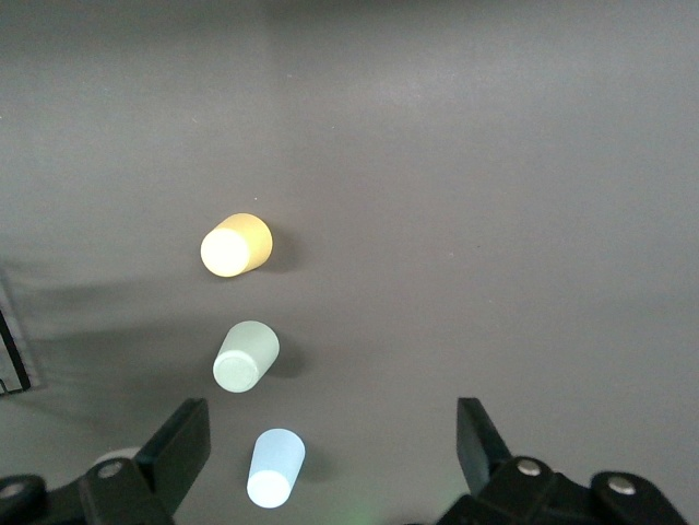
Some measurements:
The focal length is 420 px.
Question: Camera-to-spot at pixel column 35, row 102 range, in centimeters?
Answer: Somewhere near 53.1 centimeters.

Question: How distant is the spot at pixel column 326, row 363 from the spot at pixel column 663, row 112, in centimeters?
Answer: The distance is about 55.3 centimeters.

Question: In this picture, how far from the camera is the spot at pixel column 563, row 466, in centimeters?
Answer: Estimated at 64.4 centimeters.

